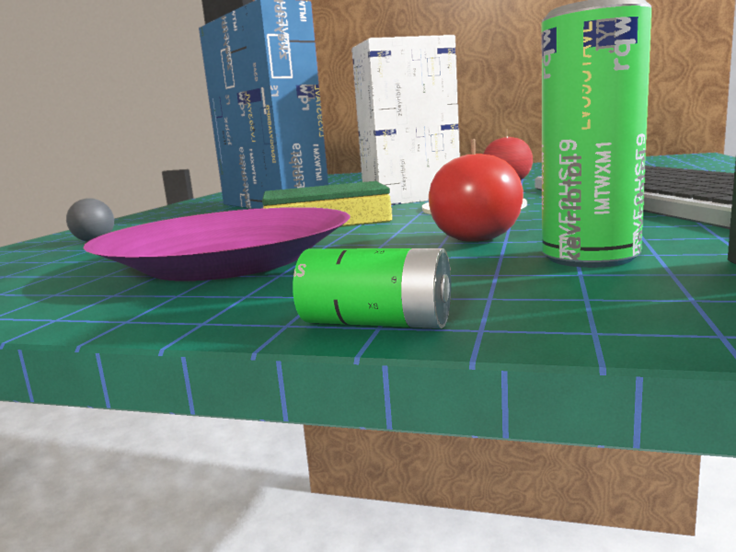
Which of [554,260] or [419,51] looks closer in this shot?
[554,260]

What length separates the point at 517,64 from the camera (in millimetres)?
959

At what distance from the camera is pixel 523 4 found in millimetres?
933

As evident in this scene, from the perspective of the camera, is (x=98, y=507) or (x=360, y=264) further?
(x=98, y=507)

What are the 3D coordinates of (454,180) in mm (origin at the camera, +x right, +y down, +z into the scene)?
(56, -62, 373)

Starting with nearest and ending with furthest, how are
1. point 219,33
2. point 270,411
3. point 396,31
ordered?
point 270,411 → point 219,33 → point 396,31

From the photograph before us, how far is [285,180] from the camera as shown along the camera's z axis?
61.2 centimetres

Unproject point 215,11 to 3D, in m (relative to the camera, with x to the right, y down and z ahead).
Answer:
(-0.425, -0.739, 1.612)

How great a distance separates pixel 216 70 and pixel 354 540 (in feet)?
3.00

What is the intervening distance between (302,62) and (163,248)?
0.28m

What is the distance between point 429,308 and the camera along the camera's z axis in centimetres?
22.5

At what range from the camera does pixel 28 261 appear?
0.46 meters

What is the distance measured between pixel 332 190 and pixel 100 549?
106.2cm

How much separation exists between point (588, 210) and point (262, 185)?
0.42 metres

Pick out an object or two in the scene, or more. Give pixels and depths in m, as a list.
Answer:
- battery (373,286): 0.230 m
- sponge (340,197): 0.496 m

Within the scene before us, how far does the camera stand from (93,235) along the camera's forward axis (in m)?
0.52

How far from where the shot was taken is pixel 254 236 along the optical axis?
1.491 feet

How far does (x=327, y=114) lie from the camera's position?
3.512ft
